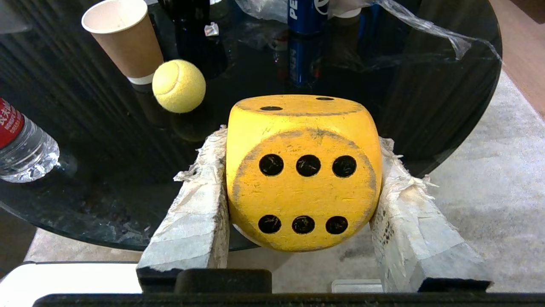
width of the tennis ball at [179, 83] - 6.4 centimeters
